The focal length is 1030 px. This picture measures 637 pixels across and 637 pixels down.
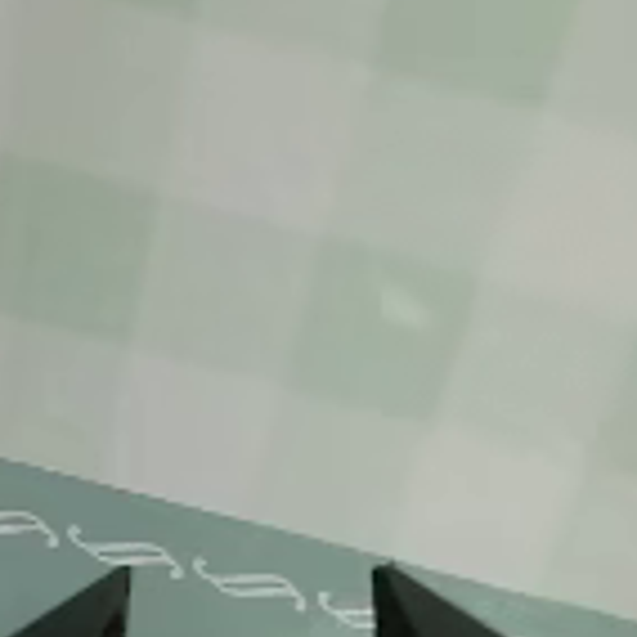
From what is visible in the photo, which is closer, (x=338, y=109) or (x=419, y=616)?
(x=419, y=616)

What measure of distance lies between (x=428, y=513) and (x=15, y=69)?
152mm

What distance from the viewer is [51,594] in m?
0.287

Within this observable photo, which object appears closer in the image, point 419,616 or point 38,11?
point 419,616

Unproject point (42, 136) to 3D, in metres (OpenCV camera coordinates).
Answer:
(-0.067, -0.044, 0.250)

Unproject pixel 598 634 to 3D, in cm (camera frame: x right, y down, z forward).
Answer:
(7.6, 8.6, 27.9)

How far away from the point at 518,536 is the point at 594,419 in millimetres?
37

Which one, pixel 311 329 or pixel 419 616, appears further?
pixel 311 329

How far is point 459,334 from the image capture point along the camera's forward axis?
260 mm

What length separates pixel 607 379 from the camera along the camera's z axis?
260 mm

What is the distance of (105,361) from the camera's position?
0.266 meters

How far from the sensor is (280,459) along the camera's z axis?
273 millimetres

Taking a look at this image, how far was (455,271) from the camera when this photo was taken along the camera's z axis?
0.840 feet

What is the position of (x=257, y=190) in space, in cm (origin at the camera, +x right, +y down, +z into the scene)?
(-1.5, -3.1, 25.2)

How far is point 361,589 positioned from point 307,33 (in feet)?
0.481

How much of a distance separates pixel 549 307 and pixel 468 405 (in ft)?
0.103

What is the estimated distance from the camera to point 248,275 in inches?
10.18

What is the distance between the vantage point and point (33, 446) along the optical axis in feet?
0.899

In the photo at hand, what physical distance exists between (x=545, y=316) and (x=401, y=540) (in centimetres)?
7.1

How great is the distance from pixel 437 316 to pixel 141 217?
77mm

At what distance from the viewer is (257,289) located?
25.9cm
